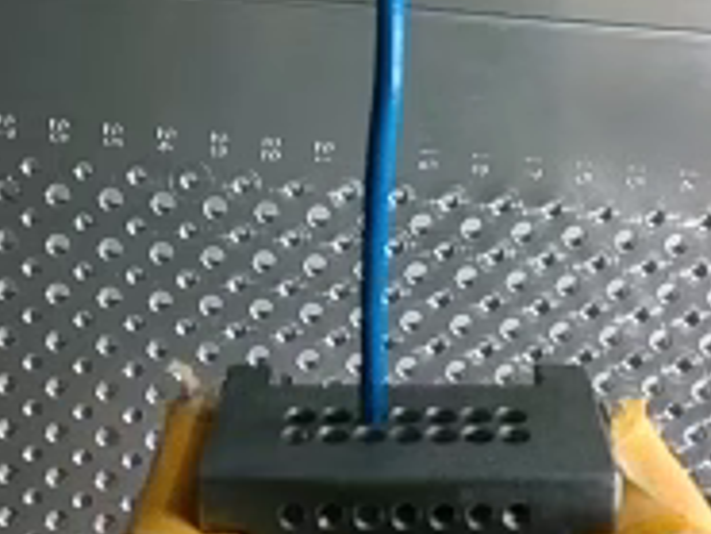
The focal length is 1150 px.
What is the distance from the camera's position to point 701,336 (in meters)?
0.459

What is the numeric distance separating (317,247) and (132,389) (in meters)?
0.096

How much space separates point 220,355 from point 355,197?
0.084 meters

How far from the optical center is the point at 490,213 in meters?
0.445

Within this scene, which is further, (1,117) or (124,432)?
(124,432)

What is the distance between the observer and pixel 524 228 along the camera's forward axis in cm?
45.1

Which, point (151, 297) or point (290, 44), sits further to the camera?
point (151, 297)

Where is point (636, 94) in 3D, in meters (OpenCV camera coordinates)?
(0.105, -0.065, 0.430)

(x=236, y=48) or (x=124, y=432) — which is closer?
(x=236, y=48)

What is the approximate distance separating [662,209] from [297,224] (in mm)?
141

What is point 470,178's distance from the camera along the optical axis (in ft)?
1.448

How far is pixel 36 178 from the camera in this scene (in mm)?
445

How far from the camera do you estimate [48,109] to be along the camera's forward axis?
43.7 cm

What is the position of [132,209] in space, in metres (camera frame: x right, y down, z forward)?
(-0.086, -0.022, 0.448)

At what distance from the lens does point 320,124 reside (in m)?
0.437

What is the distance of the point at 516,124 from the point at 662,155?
0.057 meters

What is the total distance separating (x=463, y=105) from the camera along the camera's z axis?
433 mm
